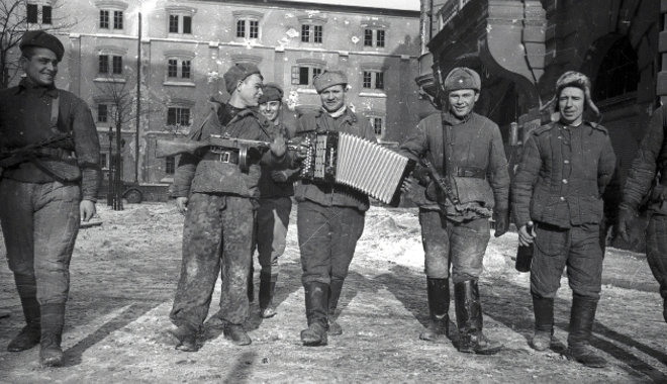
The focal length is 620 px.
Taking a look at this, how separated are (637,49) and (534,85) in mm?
3032

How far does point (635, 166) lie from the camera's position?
470 centimetres

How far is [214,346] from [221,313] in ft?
0.88

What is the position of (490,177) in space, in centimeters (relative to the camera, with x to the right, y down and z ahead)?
(136, -13, 535)

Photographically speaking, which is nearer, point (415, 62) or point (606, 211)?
point (606, 211)

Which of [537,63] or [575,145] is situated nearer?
[575,145]

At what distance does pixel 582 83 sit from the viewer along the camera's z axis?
16.4ft

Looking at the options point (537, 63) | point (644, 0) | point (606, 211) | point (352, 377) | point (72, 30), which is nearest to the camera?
point (352, 377)

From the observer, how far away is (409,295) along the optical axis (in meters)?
7.66

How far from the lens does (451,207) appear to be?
16.8ft

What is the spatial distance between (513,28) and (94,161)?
11613 mm

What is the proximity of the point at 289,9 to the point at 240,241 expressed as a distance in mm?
41074

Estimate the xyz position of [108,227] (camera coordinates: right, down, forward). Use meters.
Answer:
(-5.85, 0.93, 16.12)

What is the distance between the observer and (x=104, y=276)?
334 inches

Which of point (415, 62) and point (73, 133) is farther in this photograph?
point (415, 62)

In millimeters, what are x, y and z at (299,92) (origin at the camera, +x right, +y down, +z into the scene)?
(-2369, -6965, 43375)

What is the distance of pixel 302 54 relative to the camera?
43719 millimetres

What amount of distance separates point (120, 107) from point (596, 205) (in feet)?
124

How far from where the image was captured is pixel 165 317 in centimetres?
588

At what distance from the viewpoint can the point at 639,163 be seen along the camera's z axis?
4664 millimetres

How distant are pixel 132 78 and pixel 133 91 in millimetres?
924

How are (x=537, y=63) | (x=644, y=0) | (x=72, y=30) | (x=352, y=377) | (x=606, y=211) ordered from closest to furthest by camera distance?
(x=352, y=377) → (x=606, y=211) → (x=644, y=0) → (x=537, y=63) → (x=72, y=30)

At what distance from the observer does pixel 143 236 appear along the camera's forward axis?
1418 cm
